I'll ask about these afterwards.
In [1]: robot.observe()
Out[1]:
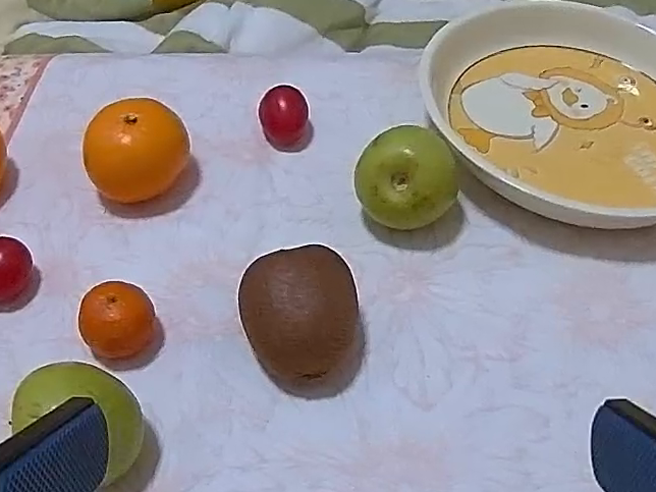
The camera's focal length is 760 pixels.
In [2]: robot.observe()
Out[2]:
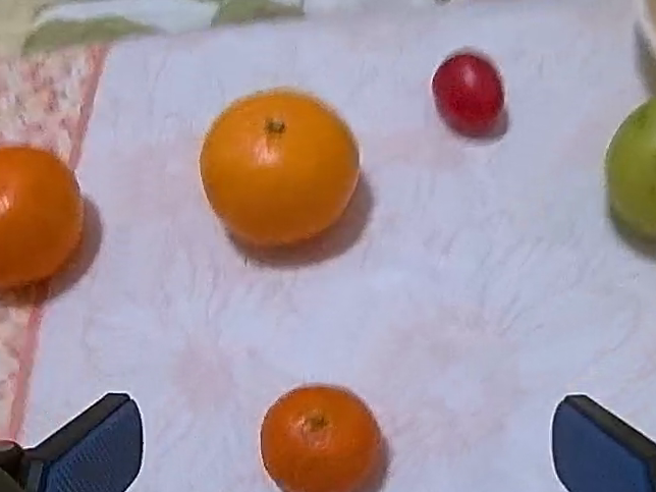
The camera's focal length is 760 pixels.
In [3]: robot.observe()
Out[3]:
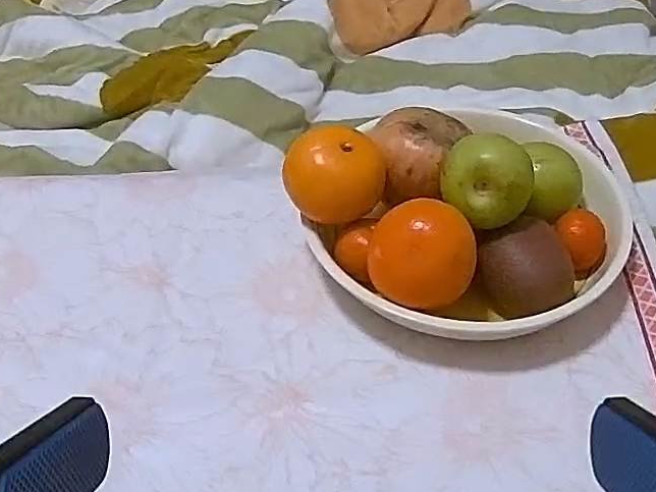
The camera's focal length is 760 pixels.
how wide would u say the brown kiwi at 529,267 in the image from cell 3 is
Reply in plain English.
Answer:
2.1 in wide.
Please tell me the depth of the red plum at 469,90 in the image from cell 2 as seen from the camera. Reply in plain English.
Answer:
I'd estimate 12.1 in.
